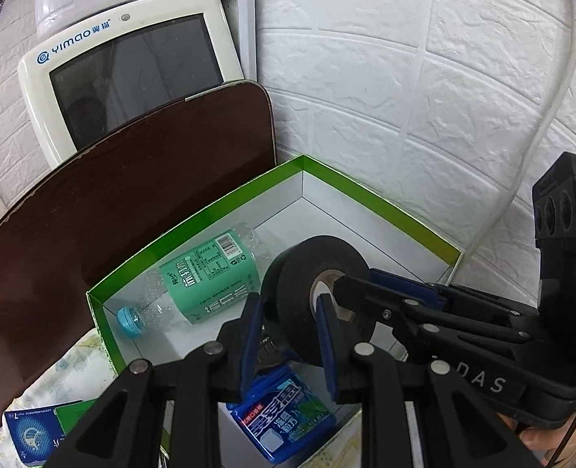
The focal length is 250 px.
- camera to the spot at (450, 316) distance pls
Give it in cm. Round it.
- 8 centimetres
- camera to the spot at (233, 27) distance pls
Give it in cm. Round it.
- 20 centimetres
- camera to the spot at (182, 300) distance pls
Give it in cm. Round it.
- 18 centimetres
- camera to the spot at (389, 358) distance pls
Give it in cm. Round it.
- 7 centimetres
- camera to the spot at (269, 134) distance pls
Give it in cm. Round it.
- 26 centimetres
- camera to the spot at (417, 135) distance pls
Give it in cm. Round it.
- 17 centimetres
